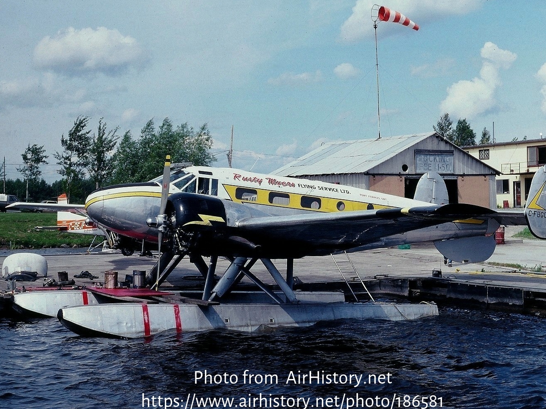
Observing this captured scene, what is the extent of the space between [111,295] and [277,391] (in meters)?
5.84

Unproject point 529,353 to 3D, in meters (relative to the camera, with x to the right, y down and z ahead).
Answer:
(5.53, 3.20, 11.74)

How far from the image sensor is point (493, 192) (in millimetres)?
36433

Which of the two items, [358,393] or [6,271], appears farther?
[6,271]

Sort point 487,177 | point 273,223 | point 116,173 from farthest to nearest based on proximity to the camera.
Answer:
1. point 116,173
2. point 487,177
3. point 273,223

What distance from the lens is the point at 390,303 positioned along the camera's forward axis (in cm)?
1530

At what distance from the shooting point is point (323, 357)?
38.5 ft

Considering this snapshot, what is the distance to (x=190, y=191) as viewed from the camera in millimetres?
15105

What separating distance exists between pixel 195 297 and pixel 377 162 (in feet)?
64.6

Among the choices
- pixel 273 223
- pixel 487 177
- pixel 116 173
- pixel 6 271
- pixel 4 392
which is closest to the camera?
pixel 4 392

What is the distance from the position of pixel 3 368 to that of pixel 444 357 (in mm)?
8829

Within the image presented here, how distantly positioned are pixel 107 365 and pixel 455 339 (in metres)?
7.80

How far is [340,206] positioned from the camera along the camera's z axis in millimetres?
16314

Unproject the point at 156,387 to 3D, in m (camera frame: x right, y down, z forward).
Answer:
(-2.05, 3.22, 9.84)

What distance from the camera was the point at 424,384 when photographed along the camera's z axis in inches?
392

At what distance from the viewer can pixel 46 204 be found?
67.7 ft

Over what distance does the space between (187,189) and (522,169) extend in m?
50.6

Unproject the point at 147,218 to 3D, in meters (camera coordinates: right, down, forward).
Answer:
(-3.11, 0.35, 13.86)

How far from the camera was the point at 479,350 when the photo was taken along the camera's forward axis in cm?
1196

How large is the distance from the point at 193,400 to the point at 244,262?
17.7 feet

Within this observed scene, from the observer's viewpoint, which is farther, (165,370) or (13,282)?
(13,282)

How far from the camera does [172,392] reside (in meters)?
9.64
